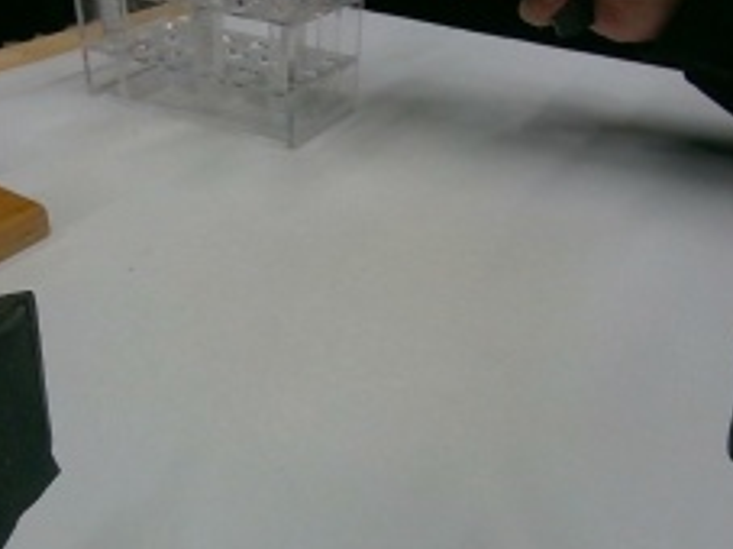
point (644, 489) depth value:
0.214 m.
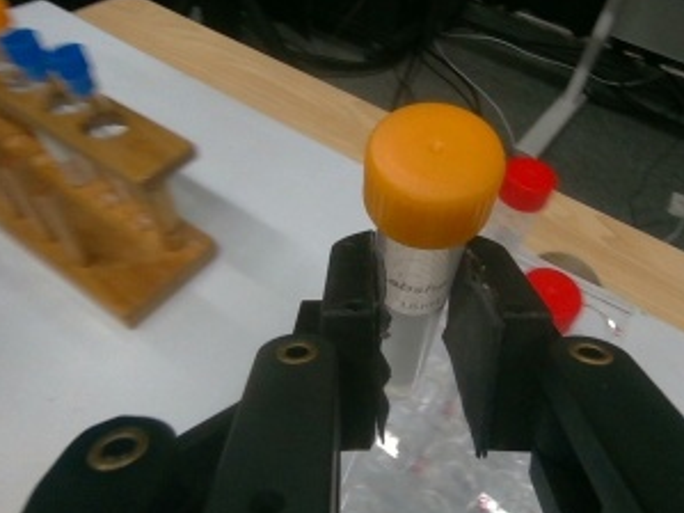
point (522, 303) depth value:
0.075 m.
